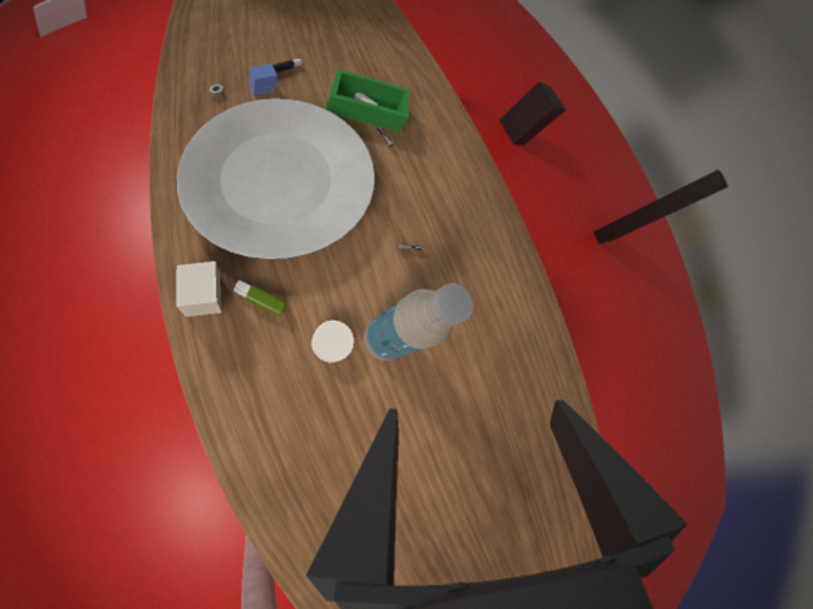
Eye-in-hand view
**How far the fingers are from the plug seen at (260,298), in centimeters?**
approximately 26.1 cm

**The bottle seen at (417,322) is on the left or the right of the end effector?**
left

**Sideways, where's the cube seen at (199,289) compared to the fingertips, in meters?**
0.225 m left

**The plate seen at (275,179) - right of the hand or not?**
no

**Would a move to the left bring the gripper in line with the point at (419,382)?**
yes

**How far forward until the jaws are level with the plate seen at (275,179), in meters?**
approximately 0.285 m

